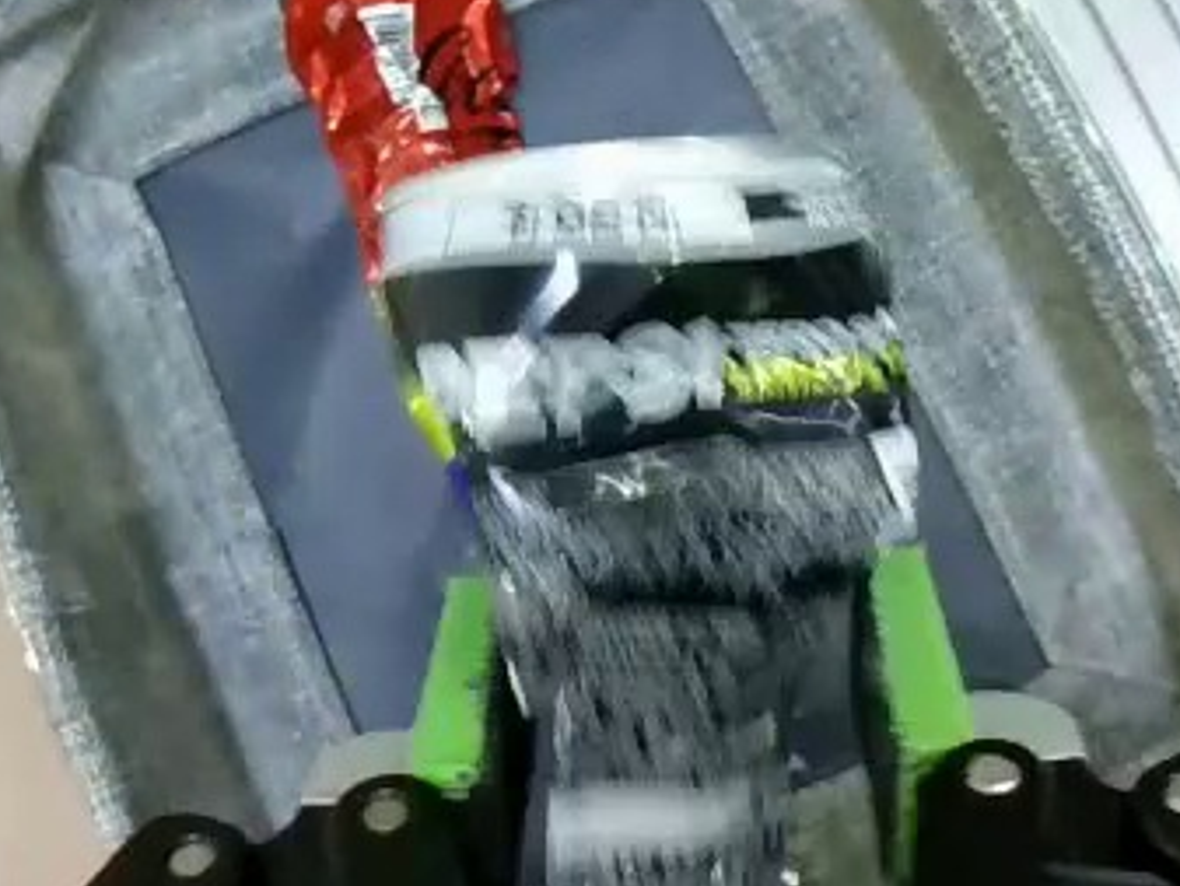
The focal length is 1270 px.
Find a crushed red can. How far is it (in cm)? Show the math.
Position in the image: (393, 22)
Edges: (322, 123), (513, 54)
Apparent size = sqrt((513 - 322)**2 + (123 - 54)**2) = 203 px
Physical size ~ 4.7 cm
Depth = focal length * physical size / apparent size = 1270 * 4.7 / 203 = 29.4 cm
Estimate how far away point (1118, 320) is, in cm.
22.7
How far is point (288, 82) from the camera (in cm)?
33.1
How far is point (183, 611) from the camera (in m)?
0.30
